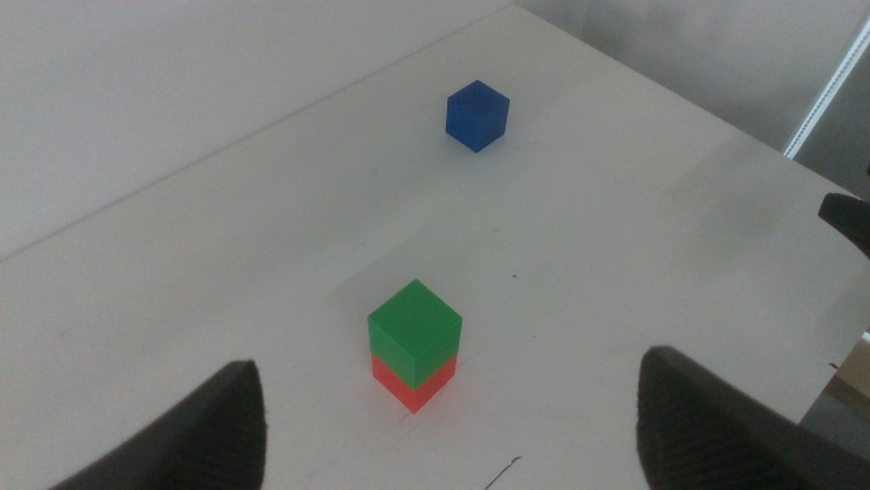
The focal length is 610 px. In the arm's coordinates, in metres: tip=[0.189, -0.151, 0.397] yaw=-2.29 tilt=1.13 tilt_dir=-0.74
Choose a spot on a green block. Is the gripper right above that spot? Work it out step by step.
Green block: pixel (415, 325)
Going straight down, the gripper lands: below the picture
Error right in the picture ~ -0.017 m
Error up in the picture ~ 0.198 m
Picture right, in the arm's axes = (cos(yaw), sin(yaw)) = (cos(-2.29), sin(-2.29)) = (-0.659, -0.752)
Picture up, in the arm's axes = (-sin(yaw), cos(yaw)) = (0.752, -0.659)
Move = error right * picture right + error up * picture up = -0.017 * (-0.659, -0.752) + 0.198 * (0.752, -0.659) = (0.160, -0.118) m
Goal = tip + move = (0.189, -0.151) + (0.160, -0.118) = (0.349, -0.269) m
Length of the move = sqrt(0.160**2 + (-0.118)**2) = 0.199 m
Lined up (within 0.02 m)? 0.199 >= 0.02, so no
